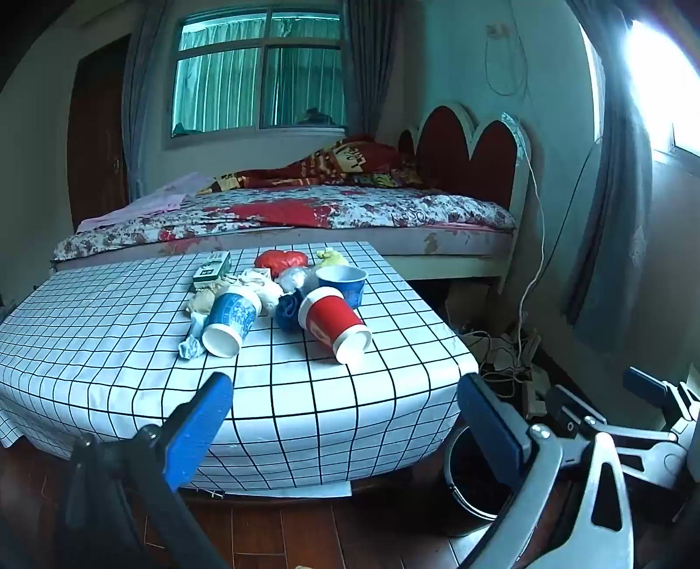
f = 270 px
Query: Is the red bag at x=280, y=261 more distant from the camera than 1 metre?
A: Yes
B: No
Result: B: No
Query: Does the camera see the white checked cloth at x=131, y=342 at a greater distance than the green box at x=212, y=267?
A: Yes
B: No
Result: B: No
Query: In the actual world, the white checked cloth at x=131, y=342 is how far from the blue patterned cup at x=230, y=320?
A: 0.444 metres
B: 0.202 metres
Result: B: 0.202 metres
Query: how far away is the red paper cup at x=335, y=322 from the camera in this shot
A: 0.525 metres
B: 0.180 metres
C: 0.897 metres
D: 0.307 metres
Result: D: 0.307 metres
